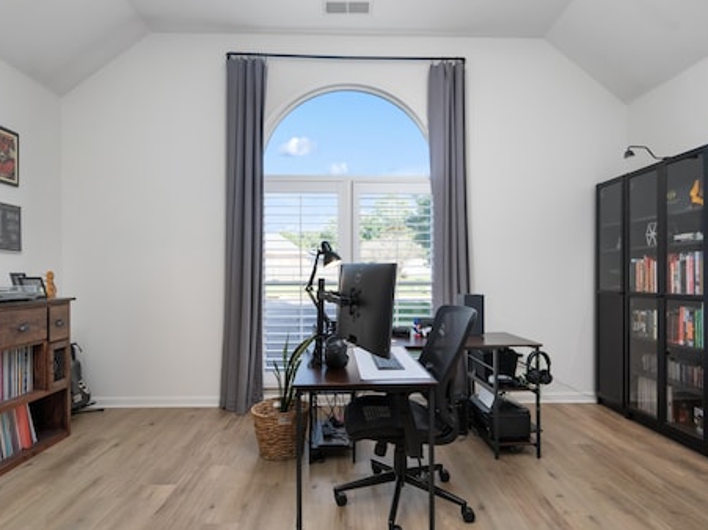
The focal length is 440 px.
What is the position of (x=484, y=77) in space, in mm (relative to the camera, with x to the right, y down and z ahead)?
(1190, -1709, 4029)

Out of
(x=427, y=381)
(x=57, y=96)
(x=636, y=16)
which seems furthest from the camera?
(x=57, y=96)

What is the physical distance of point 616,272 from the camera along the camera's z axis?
12.4 feet

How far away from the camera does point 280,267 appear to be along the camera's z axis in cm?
404

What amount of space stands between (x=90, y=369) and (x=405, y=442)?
3167 millimetres

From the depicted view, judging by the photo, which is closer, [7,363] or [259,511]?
[259,511]

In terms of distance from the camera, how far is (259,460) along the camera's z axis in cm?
285

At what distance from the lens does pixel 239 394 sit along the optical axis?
375 centimetres

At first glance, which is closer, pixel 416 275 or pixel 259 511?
pixel 259 511

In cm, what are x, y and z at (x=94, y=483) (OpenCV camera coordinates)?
(-147, 124, 252)

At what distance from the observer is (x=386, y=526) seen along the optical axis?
209cm

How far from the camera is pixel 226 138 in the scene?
3876 millimetres

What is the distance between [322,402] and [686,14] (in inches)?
157

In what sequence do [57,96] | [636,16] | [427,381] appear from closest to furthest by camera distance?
[427,381], [636,16], [57,96]

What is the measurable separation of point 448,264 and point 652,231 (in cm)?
156

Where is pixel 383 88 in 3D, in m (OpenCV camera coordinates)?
(0.27, -1.59, 4.00)

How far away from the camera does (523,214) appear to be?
13.2 feet

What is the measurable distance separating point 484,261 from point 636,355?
4.57ft

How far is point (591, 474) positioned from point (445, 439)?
3.88ft

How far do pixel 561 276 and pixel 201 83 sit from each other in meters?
3.67

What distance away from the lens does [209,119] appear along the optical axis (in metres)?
3.93

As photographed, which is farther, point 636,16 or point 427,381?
point 636,16

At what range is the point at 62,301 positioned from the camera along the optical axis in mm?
3142
